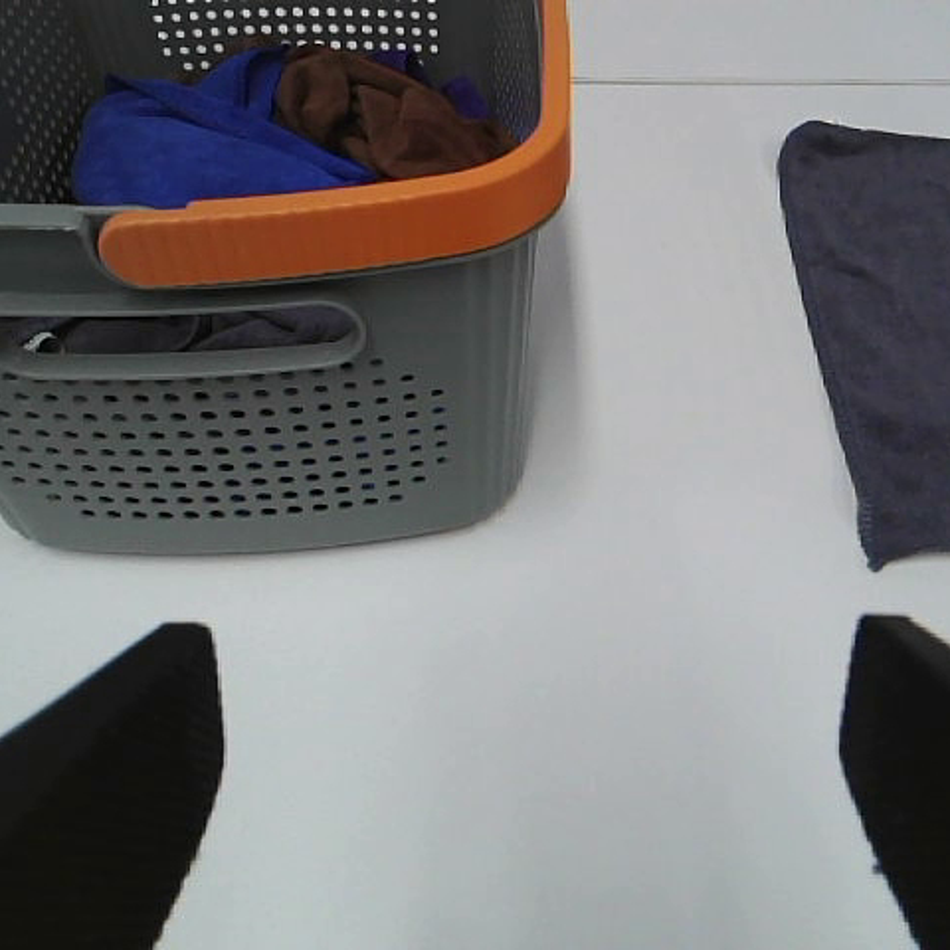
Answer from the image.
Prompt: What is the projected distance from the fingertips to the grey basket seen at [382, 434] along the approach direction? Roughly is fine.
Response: Around 25 centimetres forward.

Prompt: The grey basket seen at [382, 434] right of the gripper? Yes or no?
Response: no

